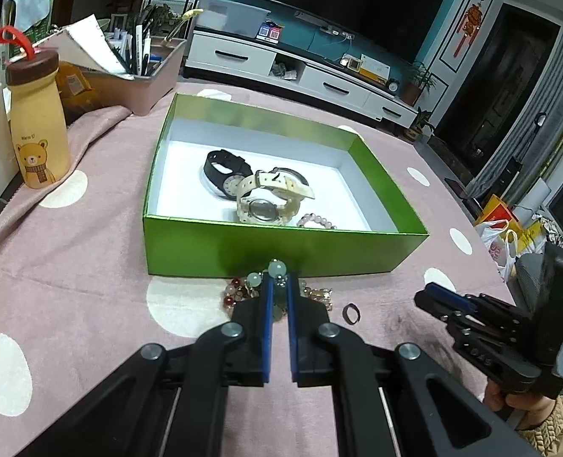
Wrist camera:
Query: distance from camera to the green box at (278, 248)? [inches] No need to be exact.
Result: 8 inches
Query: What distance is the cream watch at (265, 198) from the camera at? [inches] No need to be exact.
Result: 11 inches
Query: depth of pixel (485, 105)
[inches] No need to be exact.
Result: 88 inches
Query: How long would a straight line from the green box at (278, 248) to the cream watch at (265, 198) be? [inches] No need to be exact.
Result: 4 inches
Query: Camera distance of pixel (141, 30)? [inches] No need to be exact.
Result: 11 inches
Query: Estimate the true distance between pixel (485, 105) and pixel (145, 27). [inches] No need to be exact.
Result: 142 inches
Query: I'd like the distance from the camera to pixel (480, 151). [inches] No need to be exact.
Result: 91 inches
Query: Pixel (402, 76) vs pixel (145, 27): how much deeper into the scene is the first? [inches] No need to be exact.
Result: 67 inches
